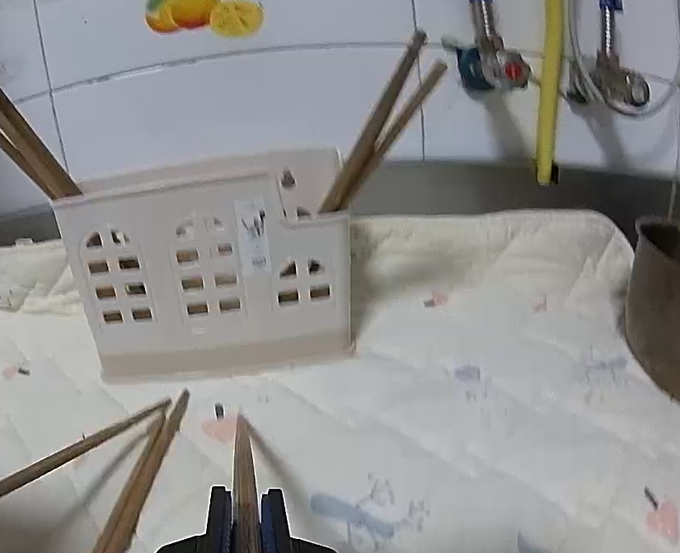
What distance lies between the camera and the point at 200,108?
1.401 feet

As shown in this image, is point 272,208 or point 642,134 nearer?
point 272,208

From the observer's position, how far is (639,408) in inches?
12.07

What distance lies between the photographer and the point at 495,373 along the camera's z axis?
348 millimetres

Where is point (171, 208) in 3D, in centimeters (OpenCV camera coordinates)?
(-10.1, -4.4, 30.0)

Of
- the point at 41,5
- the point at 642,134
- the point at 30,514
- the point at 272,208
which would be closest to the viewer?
the point at 30,514

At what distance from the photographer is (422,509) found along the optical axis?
0.782 feet

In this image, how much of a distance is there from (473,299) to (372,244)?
0.10m

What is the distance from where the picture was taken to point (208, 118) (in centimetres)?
43.2

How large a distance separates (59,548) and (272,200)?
237 millimetres

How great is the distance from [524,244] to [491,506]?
293 millimetres

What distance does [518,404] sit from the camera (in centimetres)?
31.5

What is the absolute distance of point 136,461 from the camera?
0.869ft

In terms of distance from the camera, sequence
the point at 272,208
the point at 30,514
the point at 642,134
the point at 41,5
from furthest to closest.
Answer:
the point at 642,134 > the point at 41,5 > the point at 272,208 > the point at 30,514

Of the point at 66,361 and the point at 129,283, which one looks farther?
the point at 66,361

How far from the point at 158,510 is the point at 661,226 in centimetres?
45.4

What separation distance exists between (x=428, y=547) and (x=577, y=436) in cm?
13.2

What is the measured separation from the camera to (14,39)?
36.5cm

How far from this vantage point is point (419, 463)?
26.9cm

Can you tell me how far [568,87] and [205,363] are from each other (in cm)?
43.5

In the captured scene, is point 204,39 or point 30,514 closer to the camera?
point 30,514

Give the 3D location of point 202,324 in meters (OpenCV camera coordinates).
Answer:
(-0.094, 0.032, 0.337)

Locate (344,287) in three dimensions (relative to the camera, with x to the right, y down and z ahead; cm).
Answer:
(0.3, 0.7, 35.6)
